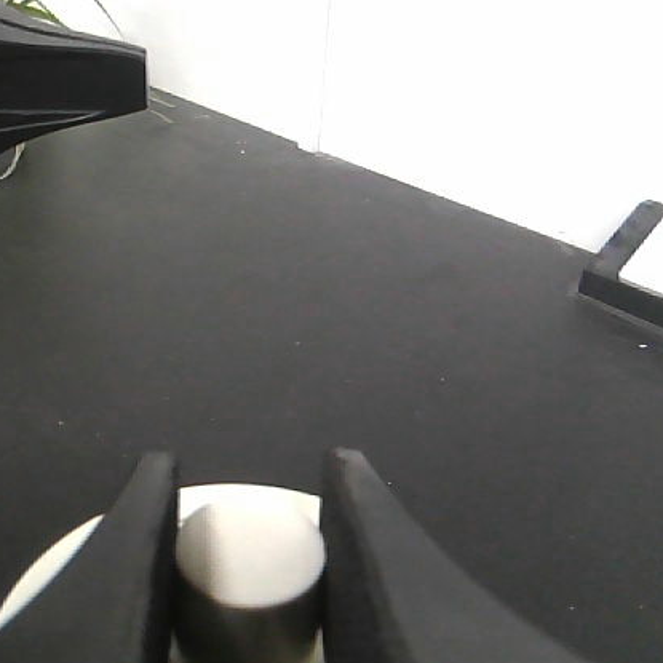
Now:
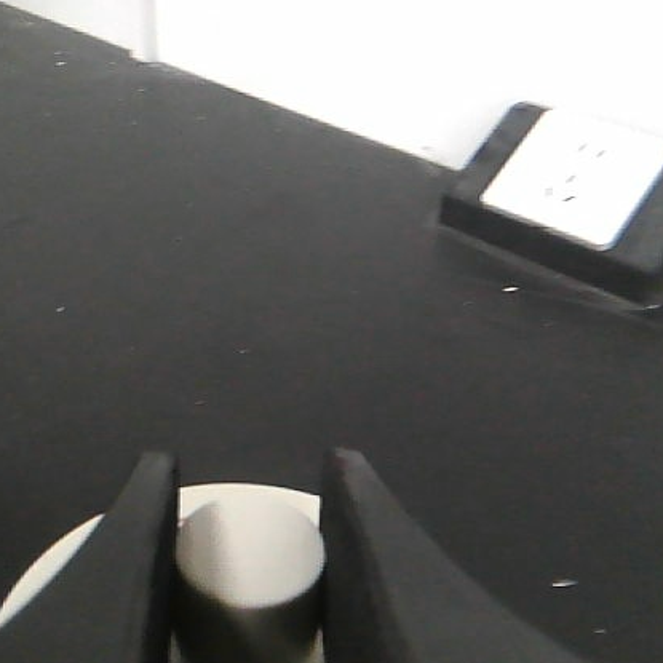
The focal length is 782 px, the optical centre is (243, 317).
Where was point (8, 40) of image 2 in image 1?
[197, 131]
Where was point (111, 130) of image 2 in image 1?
[298, 208]
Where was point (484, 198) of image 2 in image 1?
[621, 275]
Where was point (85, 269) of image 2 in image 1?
[308, 314]
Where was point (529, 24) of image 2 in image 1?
[655, 142]
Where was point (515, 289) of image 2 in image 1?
[644, 346]
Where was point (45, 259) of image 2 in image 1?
[277, 306]
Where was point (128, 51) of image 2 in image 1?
[295, 143]
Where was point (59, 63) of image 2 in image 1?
[240, 151]
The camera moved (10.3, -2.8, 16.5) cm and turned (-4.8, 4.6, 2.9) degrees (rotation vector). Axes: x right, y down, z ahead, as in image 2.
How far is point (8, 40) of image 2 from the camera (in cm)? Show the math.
Same point in image 1: (197, 131)
Lens distortion: small
With the camera's turn undone = (197, 131) rotated by (4.8, -4.6, -2.9) degrees = (120, 63)
Disparity in x = 120 - 8 = 112 px
Pixels from centre = 120 - 243 = -123 px
Depth = (focal length * move right - pixels from centre * move ahead) / disparity = (782 * 10.3 - (-123) * 16.5) / 112 = (8054.6 - (-2029.5)) / 112 = 10084.1 / 112 = 90.0 cm
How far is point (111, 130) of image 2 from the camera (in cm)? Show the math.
Same point in image 1: (298, 208)
Lens distortion: small
With the camera's turn undone = (298, 208) rotated by (4.8, -4.6, -2.9) degrees = (228, 139)
Disparity in x = 228 - 111 = 117 px
Pixels from centre = 228 - 243 = -15 px
Depth = (focal length * move right - pixels from centre * move ahead) / disparity = (782 * 10.3 - (-15) * 16.5) / 117 = (8054.6 - (-247.5)) / 117 = 8302.1 / 117 = 71.0 cm
